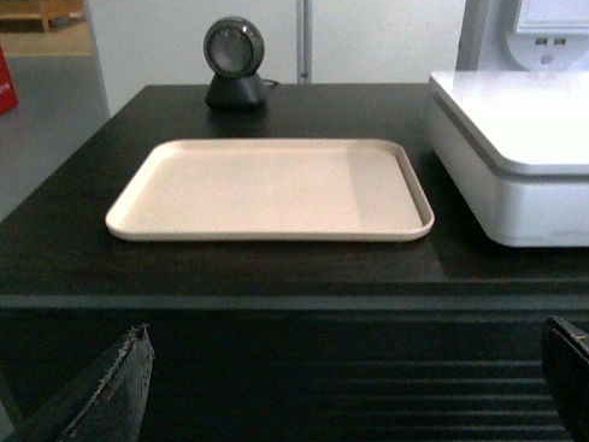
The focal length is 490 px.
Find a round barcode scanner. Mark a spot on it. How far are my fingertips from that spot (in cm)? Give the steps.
Where the fingertips would meet: at (343, 335), depth ≈ 10.0 cm
Round barcode scanner: at (234, 45), depth ≈ 70.8 cm
Ahead = object depth − fingertip depth = 70.8 − 10.0 = 60.8 cm
Right of the fingertips ≈ -10.8 cm
Down from the fingertips ≈ -28.7 cm
Distance = √(ahead² + right² + down²) = √(60.8² + (-10.8)² + (-28.7)²) = 68.1 cm
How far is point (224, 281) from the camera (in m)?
0.381
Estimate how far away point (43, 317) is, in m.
0.401
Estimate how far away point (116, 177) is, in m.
0.550
